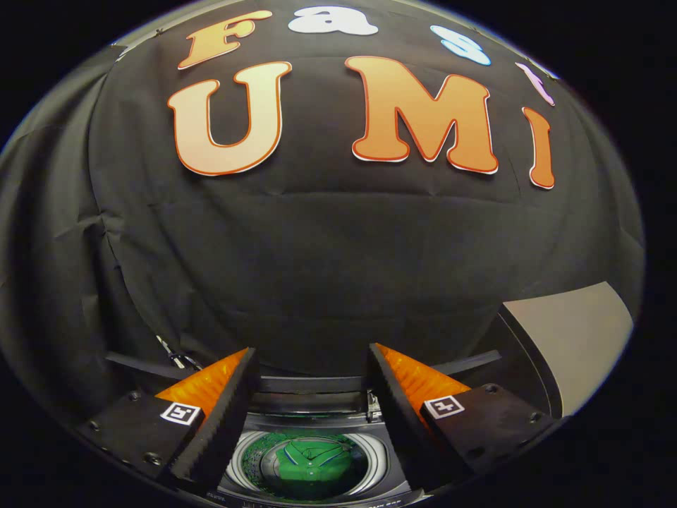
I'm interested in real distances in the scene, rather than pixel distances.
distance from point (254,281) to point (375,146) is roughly 45.3 centimetres
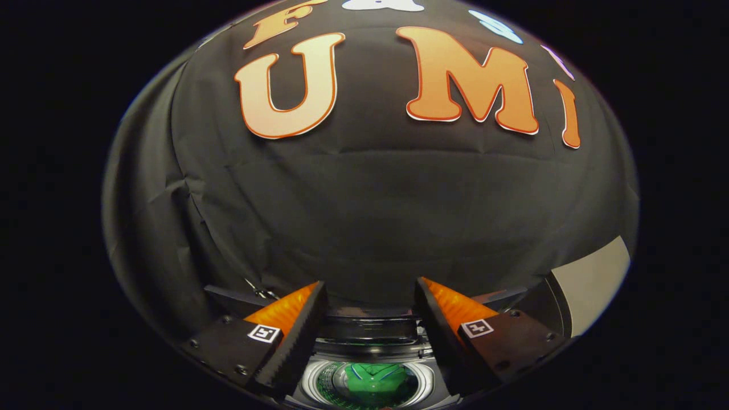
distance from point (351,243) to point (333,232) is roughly 6.1 centimetres
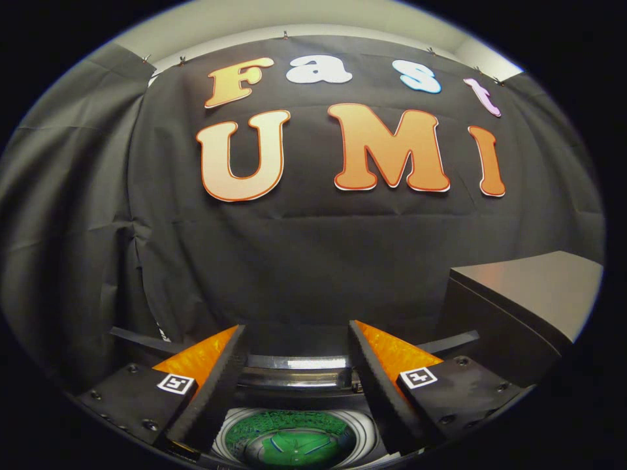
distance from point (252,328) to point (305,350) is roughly 19.6 centimetres
